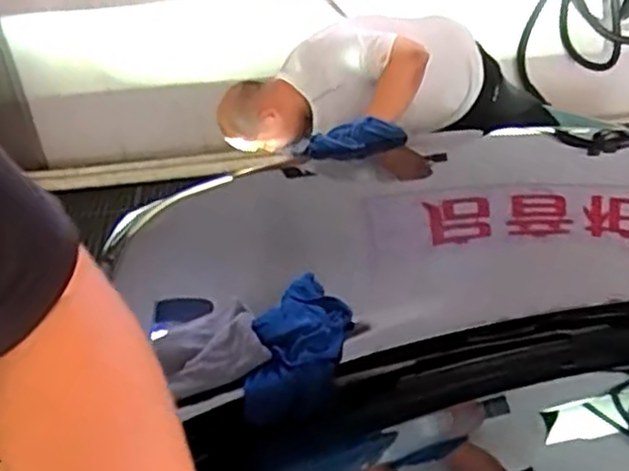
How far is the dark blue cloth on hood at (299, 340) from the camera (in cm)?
104.9
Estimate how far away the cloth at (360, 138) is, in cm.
174.0
